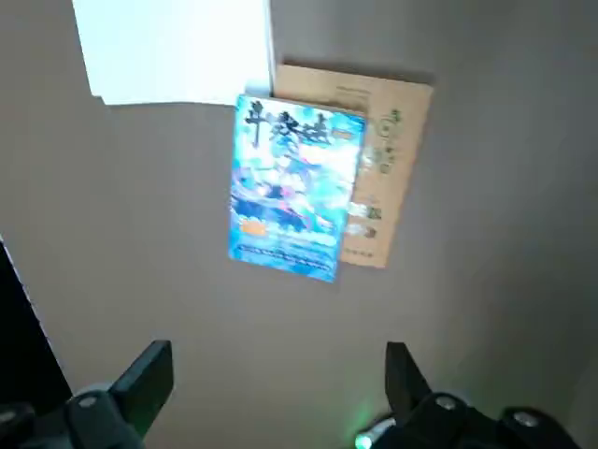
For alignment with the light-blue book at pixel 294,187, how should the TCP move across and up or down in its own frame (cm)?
0.3 to the left / 6.5 up
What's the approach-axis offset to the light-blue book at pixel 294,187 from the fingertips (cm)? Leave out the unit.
28.2
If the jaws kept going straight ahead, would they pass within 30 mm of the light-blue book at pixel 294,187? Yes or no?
No.
